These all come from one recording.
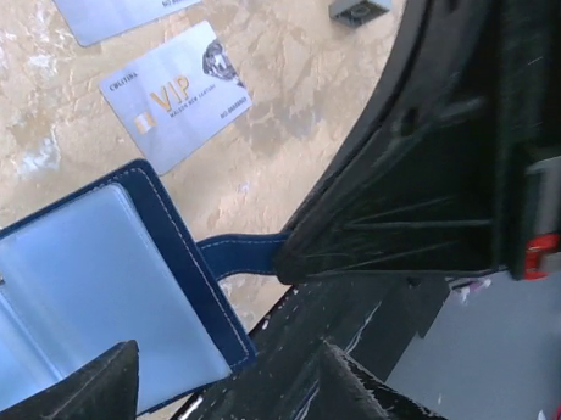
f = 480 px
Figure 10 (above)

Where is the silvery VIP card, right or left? Left.
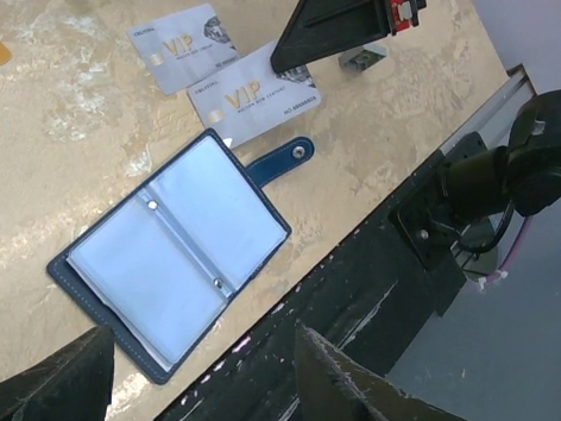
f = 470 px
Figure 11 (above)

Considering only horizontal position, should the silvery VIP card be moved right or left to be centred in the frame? Right.
